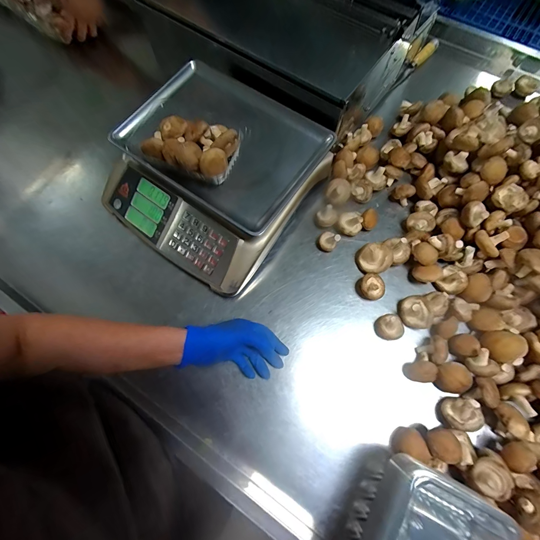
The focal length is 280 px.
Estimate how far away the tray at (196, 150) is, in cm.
44.6
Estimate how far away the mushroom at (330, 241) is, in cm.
52.7
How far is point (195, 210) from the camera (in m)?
0.452
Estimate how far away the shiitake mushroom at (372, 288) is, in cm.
49.8
